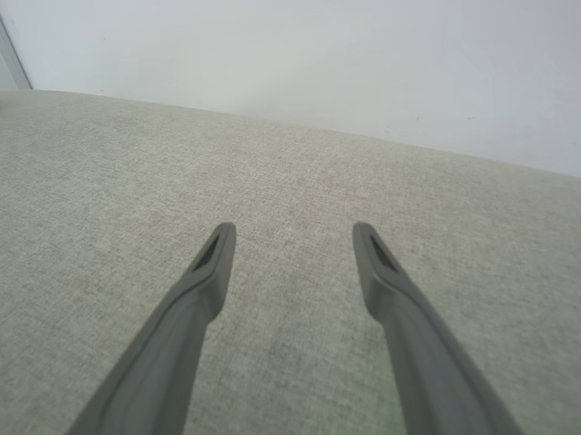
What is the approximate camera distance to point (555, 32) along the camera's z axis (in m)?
0.329

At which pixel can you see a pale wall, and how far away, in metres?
[328,72], 0.452 metres

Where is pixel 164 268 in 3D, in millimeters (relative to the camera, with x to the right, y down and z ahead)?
(-58, 24, 137)

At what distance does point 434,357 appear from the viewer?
62 millimetres

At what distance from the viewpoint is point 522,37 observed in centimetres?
34.4

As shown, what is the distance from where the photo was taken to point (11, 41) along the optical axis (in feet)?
2.270

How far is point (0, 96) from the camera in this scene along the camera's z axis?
15.45 inches

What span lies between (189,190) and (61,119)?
226mm

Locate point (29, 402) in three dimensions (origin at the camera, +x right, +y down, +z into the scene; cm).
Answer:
(-8.5, 6.0, 9.2)

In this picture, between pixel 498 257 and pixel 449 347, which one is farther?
pixel 498 257

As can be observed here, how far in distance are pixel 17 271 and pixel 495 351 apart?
20.6 cm

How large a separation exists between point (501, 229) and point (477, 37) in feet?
1.076

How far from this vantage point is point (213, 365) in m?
0.103

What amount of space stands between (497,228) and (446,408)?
144 millimetres

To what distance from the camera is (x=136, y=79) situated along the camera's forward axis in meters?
0.606

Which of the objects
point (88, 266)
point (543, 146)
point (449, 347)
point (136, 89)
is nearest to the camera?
point (449, 347)

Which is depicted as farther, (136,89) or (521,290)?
(136,89)

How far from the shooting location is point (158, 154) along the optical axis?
0.228 metres
